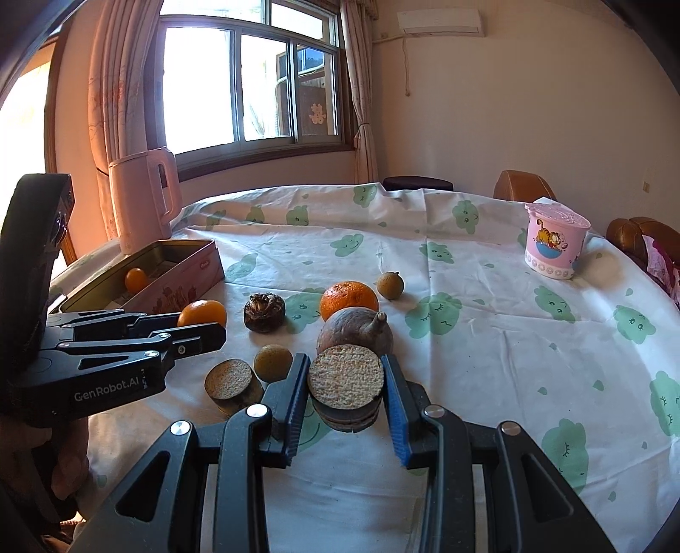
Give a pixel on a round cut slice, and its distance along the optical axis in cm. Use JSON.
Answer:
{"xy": [346, 377], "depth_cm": 10.4}

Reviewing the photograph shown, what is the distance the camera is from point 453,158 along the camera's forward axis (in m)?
2.028

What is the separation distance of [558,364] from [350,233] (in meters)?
0.326

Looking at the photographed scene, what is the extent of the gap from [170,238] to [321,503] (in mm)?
594

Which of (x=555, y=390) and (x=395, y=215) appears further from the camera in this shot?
(x=395, y=215)

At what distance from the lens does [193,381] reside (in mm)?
163

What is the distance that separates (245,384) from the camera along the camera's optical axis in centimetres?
13.2

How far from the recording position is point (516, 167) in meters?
1.740

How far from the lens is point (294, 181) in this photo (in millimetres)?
1724

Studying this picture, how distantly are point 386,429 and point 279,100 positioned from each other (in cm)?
207.5

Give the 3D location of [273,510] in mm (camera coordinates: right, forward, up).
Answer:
(-34, 92, -107)

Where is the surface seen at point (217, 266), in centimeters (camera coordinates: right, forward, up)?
(-15.2, 29.1, 3.2)

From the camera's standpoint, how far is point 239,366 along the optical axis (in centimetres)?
14.3

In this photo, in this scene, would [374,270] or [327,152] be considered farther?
[327,152]

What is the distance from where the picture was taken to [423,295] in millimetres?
242

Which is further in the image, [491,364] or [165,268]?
[165,268]

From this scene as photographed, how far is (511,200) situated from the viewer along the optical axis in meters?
1.010

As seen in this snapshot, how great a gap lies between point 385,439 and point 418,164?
2.590 meters
